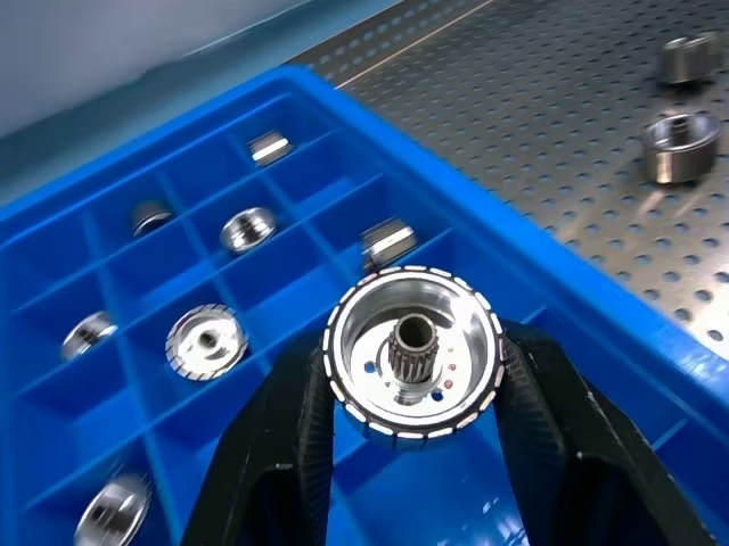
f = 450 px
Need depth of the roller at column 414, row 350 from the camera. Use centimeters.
8.6 centimeters or so.
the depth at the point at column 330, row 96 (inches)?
10.8 inches or so.
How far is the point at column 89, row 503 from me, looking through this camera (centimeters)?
It's 18.0 centimeters away.
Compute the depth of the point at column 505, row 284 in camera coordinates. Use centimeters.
The depth is 19.0 centimeters.
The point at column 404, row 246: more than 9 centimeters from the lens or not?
Yes
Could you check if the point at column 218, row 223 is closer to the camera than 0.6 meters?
Yes
